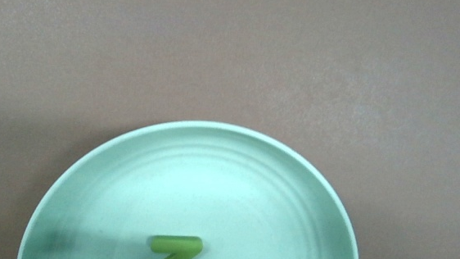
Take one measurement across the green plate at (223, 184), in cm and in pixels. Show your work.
Physical span ≈ 18.3 cm
Edges: (20, 245), (356, 245)
Span in pixels = 356 − 20 = 336 px
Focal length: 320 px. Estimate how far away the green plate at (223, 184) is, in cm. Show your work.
Distance from the camera = focal length × physical span / span in pixels = 320 × 18.3 / 336 = 17.4 cm
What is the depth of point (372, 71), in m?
0.190
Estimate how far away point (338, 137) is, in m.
0.196
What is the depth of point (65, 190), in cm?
16.5
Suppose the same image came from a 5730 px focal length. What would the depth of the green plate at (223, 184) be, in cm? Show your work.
Distance from the camera = focal length × physical span / span in pixels = 5730 × 18.3 / 336 = 312.1 cm
